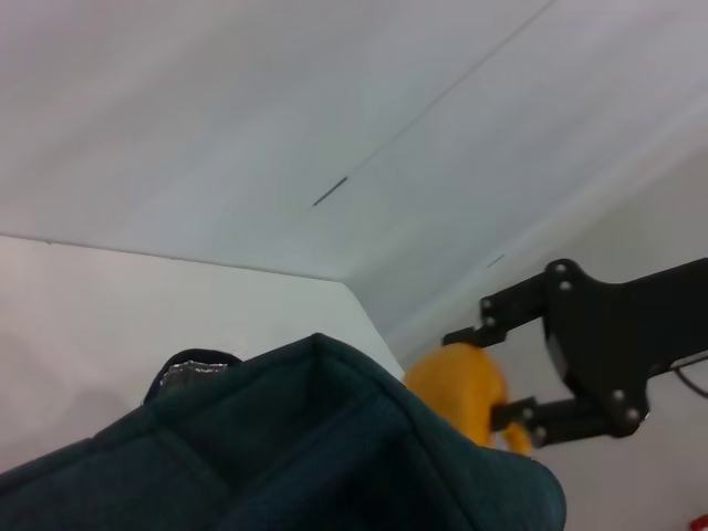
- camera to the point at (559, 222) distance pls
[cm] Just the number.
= 132.9
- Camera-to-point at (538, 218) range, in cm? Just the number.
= 120.2
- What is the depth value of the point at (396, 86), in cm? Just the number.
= 54.8
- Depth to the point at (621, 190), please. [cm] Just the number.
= 137.4
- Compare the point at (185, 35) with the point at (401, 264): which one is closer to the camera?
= point at (185, 35)
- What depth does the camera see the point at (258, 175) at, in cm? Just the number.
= 54.9
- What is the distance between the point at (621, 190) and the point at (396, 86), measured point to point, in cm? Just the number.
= 97.3
